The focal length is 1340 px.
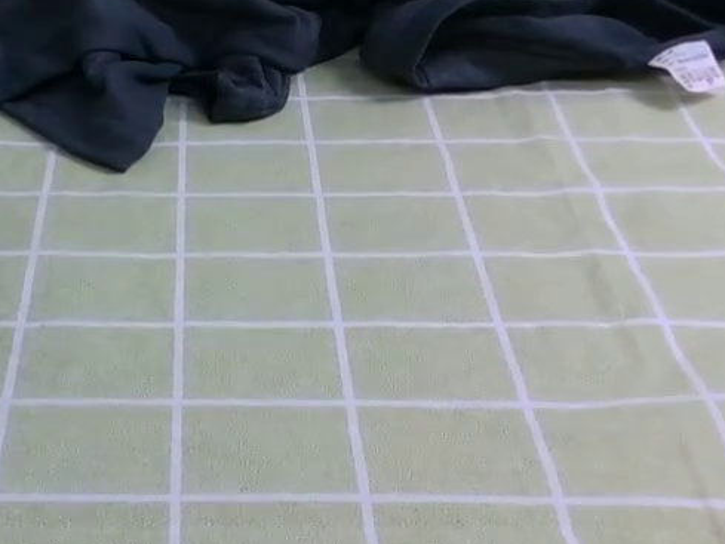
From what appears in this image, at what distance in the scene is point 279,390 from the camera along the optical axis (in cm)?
37.7

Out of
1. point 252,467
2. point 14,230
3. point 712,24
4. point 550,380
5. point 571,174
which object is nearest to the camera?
point 252,467

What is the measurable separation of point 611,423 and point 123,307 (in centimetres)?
14.5

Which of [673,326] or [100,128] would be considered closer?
[673,326]

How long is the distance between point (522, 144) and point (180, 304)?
0.158 meters

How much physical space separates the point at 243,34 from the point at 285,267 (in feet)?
0.425

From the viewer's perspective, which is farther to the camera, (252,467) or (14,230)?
(14,230)

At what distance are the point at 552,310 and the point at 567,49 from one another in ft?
0.482

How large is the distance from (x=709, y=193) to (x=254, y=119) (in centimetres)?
16.2

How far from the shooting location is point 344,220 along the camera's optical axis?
454mm

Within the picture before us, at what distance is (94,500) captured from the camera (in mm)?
334

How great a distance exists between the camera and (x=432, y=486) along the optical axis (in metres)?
0.348

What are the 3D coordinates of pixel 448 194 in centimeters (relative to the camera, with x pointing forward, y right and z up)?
(47.1, 2.9, 2.6)

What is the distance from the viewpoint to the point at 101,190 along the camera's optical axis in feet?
1.511

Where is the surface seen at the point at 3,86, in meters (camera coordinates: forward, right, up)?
(0.507, -0.137, 0.072)

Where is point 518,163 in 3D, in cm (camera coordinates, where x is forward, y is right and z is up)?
(49.2, 5.4, 3.8)

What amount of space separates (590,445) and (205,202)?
6.35 inches

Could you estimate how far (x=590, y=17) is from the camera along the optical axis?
0.538 meters

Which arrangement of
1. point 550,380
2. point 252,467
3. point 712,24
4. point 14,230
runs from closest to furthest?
point 252,467
point 550,380
point 14,230
point 712,24

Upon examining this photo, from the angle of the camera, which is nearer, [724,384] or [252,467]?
[252,467]

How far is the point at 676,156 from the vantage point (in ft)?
1.646

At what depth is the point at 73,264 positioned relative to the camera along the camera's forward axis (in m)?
0.422

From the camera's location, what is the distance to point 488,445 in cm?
36.4
